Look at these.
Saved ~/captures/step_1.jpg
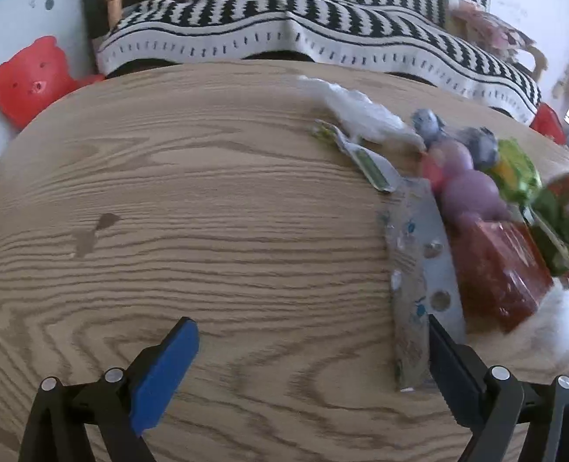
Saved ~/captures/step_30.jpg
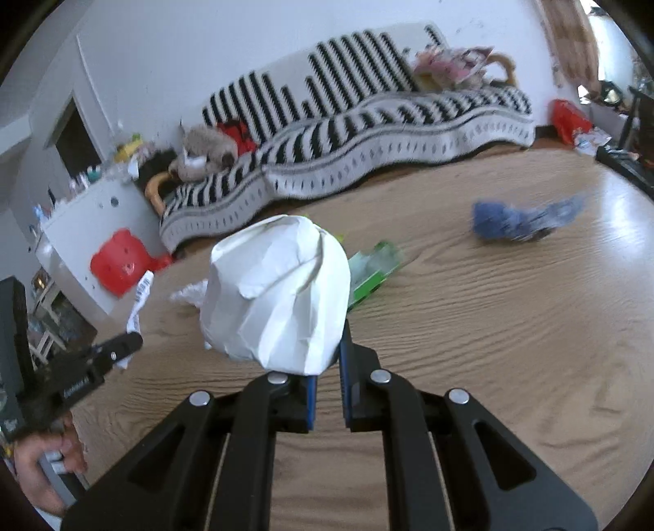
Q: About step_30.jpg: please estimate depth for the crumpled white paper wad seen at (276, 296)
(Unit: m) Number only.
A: 0.083
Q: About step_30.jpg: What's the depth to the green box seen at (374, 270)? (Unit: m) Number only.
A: 0.198
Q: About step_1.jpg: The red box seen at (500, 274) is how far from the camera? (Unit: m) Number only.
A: 0.098
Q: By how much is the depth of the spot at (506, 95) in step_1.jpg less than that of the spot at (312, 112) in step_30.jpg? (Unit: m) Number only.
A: 0.445
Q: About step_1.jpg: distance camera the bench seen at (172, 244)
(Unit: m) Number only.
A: 0.144
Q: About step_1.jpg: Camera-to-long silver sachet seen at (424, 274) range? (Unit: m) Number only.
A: 0.110
